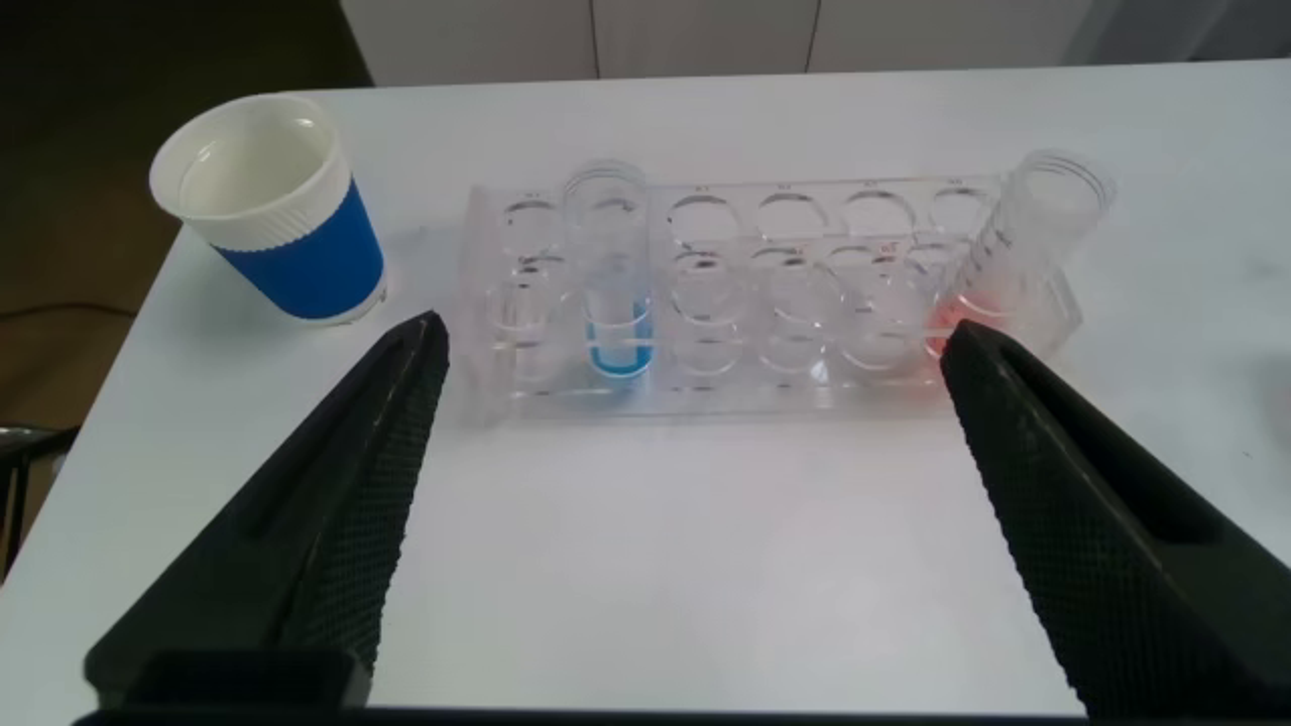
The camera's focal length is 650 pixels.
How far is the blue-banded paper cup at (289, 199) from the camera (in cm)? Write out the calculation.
Physical size ≈ 7.1 cm
Edge pixels: (233, 265), (338, 143)
Size in pixels = √((338 − 233)² + (265 − 143)²) = 161 px
Distance from the camera = focal length × physical size ÷ size in pixels = 650 × 7.1 ÷ 161 = 28.7 cm
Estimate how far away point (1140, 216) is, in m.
0.350
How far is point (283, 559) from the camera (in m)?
0.071
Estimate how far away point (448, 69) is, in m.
1.060
